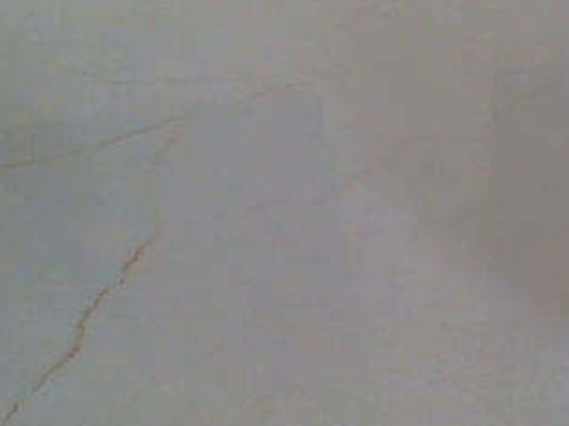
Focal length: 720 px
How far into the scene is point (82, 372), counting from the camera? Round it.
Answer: Estimated at 21 centimeters.
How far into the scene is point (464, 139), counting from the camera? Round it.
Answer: Estimated at 25 centimeters.
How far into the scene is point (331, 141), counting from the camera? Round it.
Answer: Estimated at 26 centimeters.
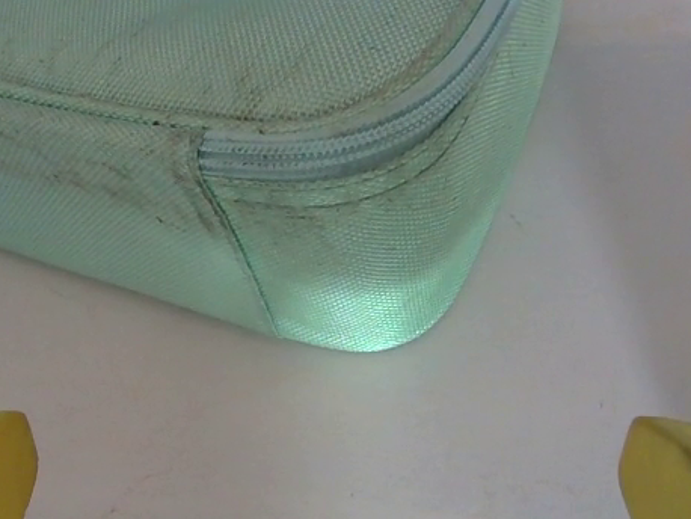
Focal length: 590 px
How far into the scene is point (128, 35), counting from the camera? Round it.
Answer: Estimated at 15 centimeters.
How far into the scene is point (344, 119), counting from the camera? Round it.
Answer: Estimated at 12 centimeters.
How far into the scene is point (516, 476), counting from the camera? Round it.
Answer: Estimated at 16 centimeters.
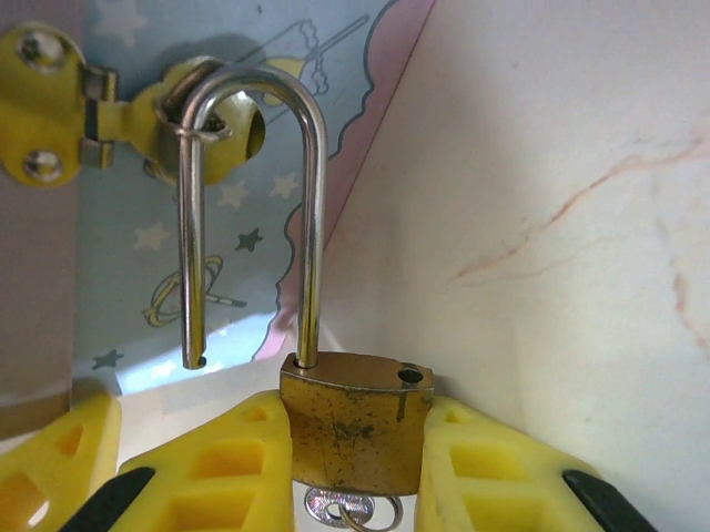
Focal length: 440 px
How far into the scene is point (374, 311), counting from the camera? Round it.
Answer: Estimated at 11 centimeters.
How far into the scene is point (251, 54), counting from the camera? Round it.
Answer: Estimated at 8 centimeters.
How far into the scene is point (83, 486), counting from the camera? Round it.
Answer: Estimated at 8 centimeters.
